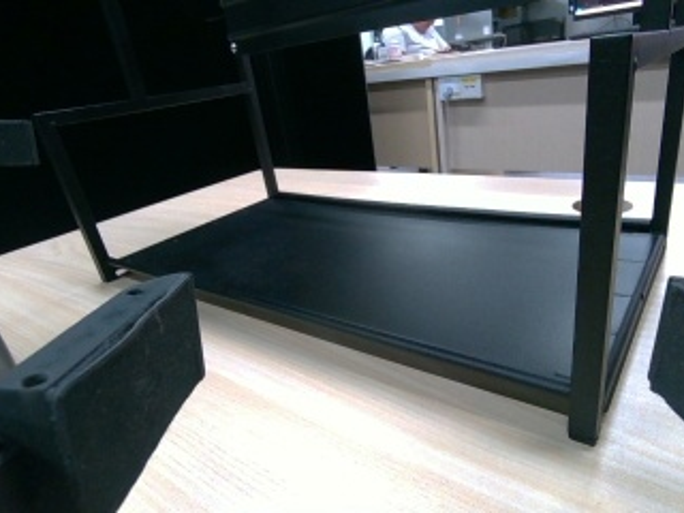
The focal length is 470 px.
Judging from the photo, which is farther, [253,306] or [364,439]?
[253,306]

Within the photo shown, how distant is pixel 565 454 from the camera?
17.9 cm

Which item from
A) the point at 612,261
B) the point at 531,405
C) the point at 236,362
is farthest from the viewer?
the point at 236,362

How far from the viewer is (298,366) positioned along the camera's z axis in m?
0.268

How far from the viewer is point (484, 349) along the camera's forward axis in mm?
233

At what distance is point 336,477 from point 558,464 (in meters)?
0.089

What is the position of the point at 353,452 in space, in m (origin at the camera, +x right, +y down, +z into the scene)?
(0.005, 0.085, 0.201)

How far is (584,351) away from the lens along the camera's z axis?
169mm

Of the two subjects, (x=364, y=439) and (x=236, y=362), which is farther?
(x=236, y=362)

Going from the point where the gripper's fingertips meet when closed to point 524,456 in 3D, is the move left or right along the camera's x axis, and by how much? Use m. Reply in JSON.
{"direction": "right", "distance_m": 0.056}

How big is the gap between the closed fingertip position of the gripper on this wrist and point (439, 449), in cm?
11.4

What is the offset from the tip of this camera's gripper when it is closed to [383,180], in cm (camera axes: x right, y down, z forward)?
(4.3, -11.5, 55.4)

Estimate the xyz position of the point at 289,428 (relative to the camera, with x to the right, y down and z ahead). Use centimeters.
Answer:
(-2.4, 8.1, 22.2)

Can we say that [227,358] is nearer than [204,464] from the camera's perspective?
No

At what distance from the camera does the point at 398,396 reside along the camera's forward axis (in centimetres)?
22.9

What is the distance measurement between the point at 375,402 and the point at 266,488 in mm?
63

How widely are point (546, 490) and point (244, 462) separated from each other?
0.125 meters

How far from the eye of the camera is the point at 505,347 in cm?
23.3

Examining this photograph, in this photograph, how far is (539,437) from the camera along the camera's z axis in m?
0.189

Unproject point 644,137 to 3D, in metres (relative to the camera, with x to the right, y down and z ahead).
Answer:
(0.967, -0.380, 1.404)

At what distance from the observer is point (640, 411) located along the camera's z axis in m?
0.191

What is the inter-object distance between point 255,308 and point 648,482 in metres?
0.242

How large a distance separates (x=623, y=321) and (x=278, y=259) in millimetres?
257

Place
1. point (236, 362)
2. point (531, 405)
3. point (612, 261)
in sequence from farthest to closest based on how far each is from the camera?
point (236, 362)
point (531, 405)
point (612, 261)

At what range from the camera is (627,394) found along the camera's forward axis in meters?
0.201

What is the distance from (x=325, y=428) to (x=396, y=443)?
3.5 cm

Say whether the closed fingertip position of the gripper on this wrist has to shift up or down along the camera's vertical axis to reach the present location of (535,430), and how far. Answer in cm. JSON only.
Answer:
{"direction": "down", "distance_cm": 6.8}
